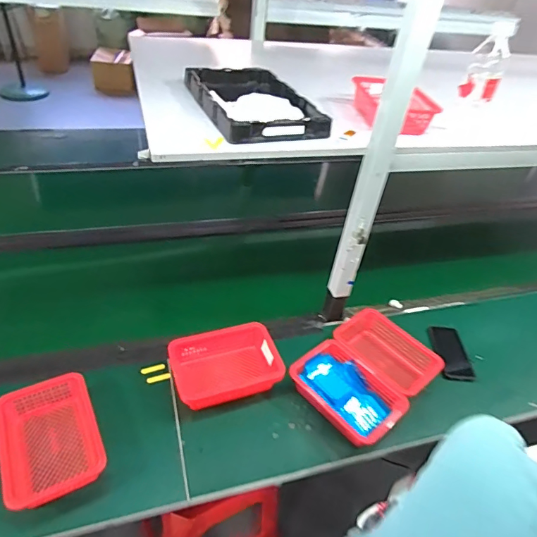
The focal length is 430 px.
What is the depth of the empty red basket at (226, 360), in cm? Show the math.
Endpoints: (173, 380), (278, 351)
Real size ≈ 24.3 cm
Size in pixels = sqrt((278 - 173)^2 + (380 - 351)^2) = 109 px
Depth = focal length * real size / size in pixels = 430 * 24.3 / 109 = 95.9 cm
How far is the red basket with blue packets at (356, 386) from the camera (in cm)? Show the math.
Endpoints: (304, 354), (389, 430)
Real size ≈ 24.8 cm
Size in pixels = sqrt((389 - 304)^2 + (430 - 354)^2) = 114 px
Depth = focal length * real size / size in pixels = 430 * 24.8 / 114 = 93.5 cm
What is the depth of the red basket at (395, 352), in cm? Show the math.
Endpoints: (345, 320), (429, 383)
Real size ≈ 25.0 cm
Size in pixels = sqrt((429 - 345)^2 + (383 - 320)^2) = 105 px
Depth = focal length * real size / size in pixels = 430 * 25.0 / 105 = 102.4 cm
